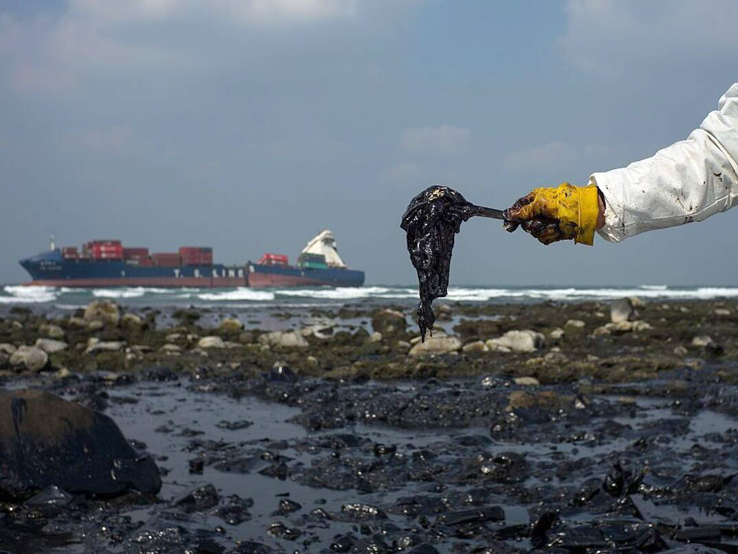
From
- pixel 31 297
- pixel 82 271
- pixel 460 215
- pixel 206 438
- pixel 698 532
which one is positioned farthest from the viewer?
pixel 82 271

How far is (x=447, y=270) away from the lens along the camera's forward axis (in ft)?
9.41

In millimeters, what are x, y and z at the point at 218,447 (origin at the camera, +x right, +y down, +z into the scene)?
(-1245, 1408, 5919)

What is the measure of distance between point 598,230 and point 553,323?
15880 millimetres

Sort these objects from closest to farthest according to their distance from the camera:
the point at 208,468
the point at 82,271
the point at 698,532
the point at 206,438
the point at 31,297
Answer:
the point at 698,532
the point at 208,468
the point at 206,438
the point at 31,297
the point at 82,271

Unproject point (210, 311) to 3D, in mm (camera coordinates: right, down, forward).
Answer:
(-6251, 1379, 28284)

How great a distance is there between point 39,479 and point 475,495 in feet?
9.10

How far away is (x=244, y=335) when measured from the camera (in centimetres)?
1528

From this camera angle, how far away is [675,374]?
9.27 meters

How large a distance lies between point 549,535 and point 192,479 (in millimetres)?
2588

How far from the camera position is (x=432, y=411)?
6.95 m

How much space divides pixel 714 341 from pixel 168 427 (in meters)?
10.00

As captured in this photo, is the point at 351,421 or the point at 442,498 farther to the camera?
the point at 351,421

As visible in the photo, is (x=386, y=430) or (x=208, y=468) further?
(x=386, y=430)

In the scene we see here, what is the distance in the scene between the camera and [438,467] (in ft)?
16.9

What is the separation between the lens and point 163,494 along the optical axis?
15.6ft

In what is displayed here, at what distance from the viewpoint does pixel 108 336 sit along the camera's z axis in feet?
49.3

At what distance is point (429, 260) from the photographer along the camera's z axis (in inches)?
110

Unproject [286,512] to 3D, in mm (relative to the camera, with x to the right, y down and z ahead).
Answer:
(-499, 1429, 4348)

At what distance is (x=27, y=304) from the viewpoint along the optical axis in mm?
34696

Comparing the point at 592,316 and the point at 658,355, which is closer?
the point at 658,355

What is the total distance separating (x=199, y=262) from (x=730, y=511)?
234 feet

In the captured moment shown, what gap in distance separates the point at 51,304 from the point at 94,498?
33.3 meters
